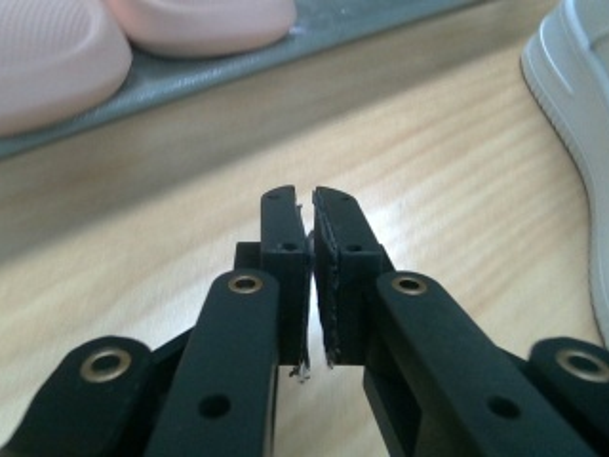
Measure the straight-line distance from the surface at 474,48 to the surface at 440,237.
Answer:
14.8 cm
Compute the depth of the surface at 84,317 in camera coordinates.
Answer:
12.1 cm
Find the depth of the surface at 286,84.
Answer:
20.0 cm
What is the depth value of the surface at 461,92?
Answer:
22.4 cm
